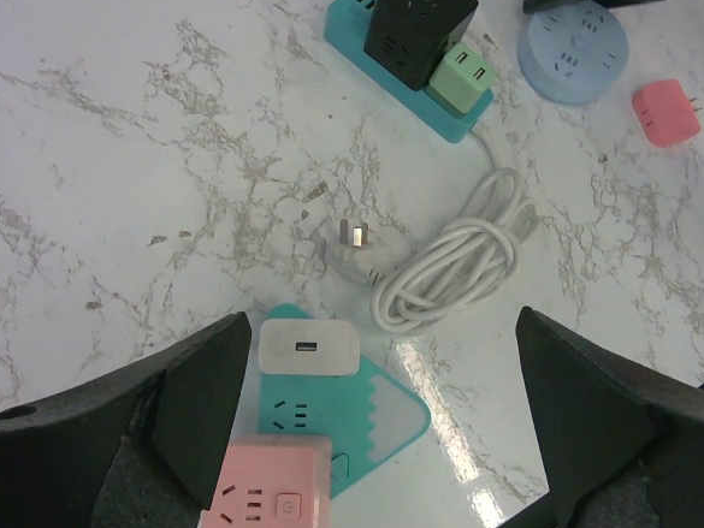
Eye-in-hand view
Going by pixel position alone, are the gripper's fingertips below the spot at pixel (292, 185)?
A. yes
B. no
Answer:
A
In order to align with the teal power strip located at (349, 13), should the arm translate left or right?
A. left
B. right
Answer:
A
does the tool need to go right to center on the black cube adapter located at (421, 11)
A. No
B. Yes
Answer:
B
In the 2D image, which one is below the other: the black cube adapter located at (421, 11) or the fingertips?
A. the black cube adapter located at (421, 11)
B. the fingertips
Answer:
B
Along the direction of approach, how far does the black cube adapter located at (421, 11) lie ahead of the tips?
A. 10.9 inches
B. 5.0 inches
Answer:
A
